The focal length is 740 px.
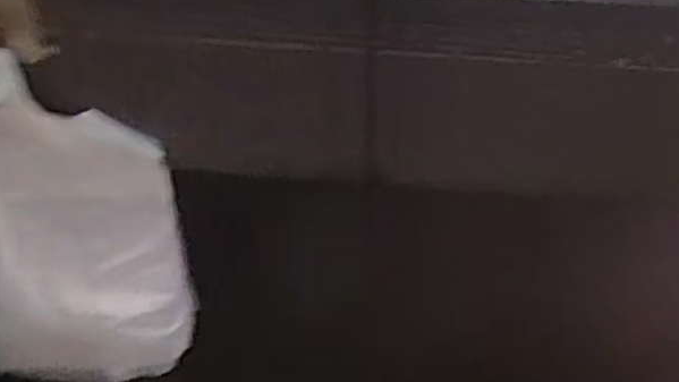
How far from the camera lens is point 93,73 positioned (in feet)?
1.501

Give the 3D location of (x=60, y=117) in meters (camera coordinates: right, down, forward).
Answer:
(-0.174, -0.046, 0.469)

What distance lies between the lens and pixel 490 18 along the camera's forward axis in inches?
15.74

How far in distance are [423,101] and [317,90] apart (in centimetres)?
6.4

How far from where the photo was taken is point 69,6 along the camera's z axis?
0.436 metres

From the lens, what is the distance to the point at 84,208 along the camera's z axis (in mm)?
498

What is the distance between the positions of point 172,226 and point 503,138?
232 millimetres

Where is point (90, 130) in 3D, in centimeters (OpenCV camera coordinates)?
(-15.7, -3.8, 47.1)

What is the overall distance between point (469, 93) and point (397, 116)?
1.85 inches

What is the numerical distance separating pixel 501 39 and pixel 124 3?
0.713 feet

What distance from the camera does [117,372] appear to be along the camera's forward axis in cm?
56.0

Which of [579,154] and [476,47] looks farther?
[579,154]

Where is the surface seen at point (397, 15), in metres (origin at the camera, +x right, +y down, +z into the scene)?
(0.032, -0.098, 0.406)

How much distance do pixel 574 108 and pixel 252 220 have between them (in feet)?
1.146

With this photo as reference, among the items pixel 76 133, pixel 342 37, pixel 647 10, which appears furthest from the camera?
pixel 76 133

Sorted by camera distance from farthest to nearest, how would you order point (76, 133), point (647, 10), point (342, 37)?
1. point (76, 133)
2. point (342, 37)
3. point (647, 10)

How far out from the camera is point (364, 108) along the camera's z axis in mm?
452

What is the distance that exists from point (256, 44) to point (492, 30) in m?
0.136

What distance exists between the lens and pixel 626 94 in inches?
16.60

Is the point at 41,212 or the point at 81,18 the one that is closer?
the point at 81,18

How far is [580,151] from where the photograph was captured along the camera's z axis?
45.3 cm

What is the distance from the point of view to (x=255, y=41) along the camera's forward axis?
0.429 m

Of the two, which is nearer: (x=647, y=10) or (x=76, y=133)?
(x=647, y=10)
